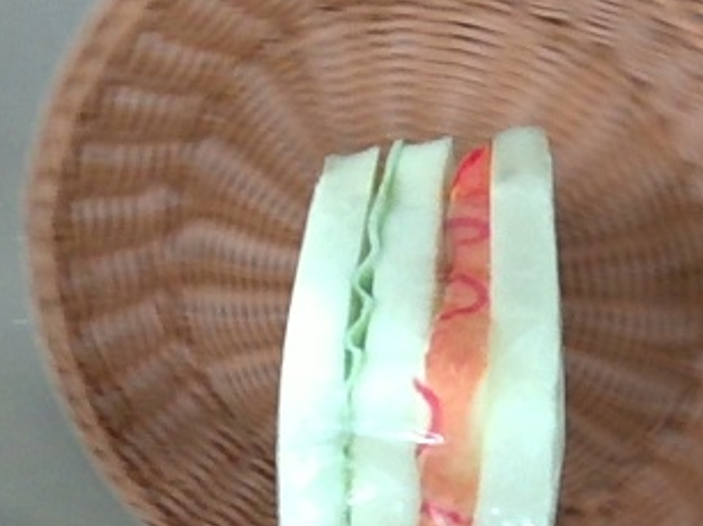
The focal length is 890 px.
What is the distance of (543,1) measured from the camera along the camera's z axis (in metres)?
0.31

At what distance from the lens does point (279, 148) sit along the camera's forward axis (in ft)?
1.19

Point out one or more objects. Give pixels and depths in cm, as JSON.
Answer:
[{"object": "wicker basket", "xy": [701, 279], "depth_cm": 31.7}, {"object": "sandwich", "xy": [426, 442], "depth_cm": 13.8}]

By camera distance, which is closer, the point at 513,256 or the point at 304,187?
the point at 513,256

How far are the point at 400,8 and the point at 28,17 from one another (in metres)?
0.16

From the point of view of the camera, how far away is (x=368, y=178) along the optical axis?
18.0 centimetres

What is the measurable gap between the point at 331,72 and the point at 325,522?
0.24m

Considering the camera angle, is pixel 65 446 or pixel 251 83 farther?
pixel 65 446

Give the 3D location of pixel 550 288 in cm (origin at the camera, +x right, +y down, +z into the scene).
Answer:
(3.6, 0.5, 15.9)

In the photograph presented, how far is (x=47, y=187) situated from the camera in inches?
13.60

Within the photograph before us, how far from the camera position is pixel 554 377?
14.7cm

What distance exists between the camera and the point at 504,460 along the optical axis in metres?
0.14

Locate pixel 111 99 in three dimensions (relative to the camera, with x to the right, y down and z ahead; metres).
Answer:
(-0.083, -0.056, 0.339)

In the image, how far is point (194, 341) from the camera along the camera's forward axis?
1.281ft

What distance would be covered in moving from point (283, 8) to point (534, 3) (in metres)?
0.09

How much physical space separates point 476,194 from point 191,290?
9.00 inches

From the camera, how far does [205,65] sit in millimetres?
349

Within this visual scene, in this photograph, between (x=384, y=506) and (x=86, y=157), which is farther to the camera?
(x=86, y=157)
